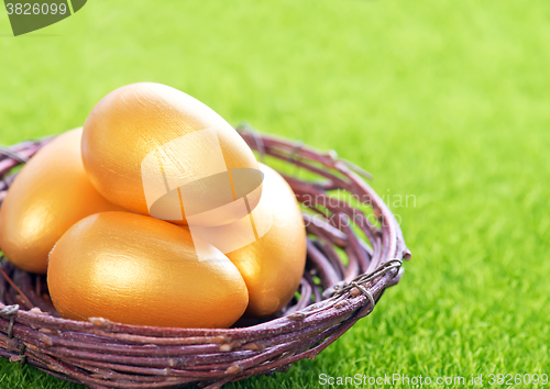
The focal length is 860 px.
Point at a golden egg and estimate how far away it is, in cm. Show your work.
Position in the image: (142, 276)
Endpoints: (50, 256), (248, 296)
Size in the image = √((248 - 50)² + (296 - 256)²) = 202 px
Real size ≈ 5.6 cm
Distance from the camera = focal length · real size / size in the image = 860 · 5.6 / 202 = 23.8 cm
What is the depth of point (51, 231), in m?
0.262
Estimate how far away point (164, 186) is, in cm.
24.3
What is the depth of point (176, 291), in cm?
23.5
